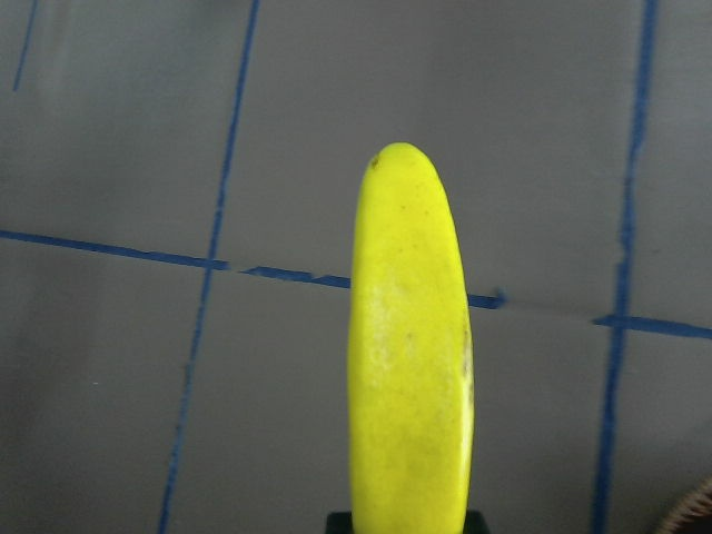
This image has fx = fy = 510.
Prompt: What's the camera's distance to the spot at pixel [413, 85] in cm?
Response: 49.5 centimeters.

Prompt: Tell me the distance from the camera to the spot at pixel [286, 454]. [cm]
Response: 48.9 centimeters.

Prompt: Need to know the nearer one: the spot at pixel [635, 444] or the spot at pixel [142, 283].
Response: The spot at pixel [635, 444].

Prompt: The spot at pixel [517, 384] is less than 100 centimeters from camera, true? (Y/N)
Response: Y.

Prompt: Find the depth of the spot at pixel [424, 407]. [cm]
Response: 11.1 centimeters.

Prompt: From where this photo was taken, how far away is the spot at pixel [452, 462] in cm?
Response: 11.0 centimeters.

